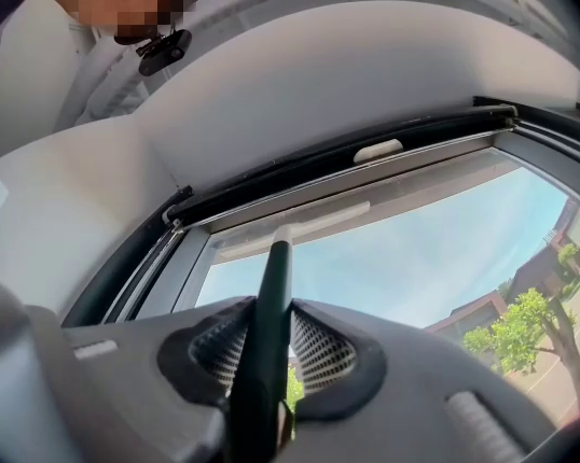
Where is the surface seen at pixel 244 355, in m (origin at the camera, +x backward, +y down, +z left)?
(-0.082, 0.074, 0.025)

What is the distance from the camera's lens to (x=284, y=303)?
0.106 meters

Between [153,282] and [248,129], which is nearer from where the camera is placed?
[153,282]

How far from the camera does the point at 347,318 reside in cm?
8.0

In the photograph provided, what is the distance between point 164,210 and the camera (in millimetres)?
292

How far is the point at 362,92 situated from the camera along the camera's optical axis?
259 mm

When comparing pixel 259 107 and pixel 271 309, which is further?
pixel 259 107

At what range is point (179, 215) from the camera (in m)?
0.283

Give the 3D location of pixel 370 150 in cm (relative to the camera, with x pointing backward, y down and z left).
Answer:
(-20.7, -11.2, -11.4)

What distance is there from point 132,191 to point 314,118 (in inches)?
16.00

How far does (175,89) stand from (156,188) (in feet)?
0.753

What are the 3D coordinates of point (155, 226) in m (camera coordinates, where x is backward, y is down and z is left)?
(-0.263, -0.007, 0.262)

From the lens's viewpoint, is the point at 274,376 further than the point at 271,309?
No

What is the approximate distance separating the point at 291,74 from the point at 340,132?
0.152m

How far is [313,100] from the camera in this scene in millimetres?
272

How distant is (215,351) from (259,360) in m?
0.026

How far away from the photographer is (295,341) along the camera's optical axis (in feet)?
0.327

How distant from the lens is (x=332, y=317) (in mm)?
82

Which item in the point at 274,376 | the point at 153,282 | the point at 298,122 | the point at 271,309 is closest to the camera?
the point at 274,376

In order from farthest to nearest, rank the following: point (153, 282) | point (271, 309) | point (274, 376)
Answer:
point (153, 282)
point (271, 309)
point (274, 376)

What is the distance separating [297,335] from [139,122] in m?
0.516

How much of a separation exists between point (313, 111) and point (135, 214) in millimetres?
417

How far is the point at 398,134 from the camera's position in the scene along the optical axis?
0.198 metres
